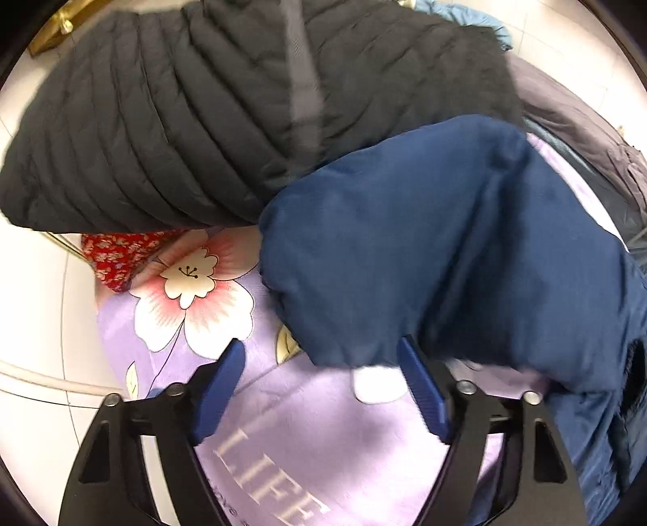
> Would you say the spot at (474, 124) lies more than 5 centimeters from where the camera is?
Yes
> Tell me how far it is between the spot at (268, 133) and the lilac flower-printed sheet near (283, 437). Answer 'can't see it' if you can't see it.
20.7 centimeters
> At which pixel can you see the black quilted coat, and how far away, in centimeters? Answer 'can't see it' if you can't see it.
(170, 121), 9.0 centimeters
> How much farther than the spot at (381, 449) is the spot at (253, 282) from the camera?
6.3 centimeters
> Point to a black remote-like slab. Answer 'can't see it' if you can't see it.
can't see it
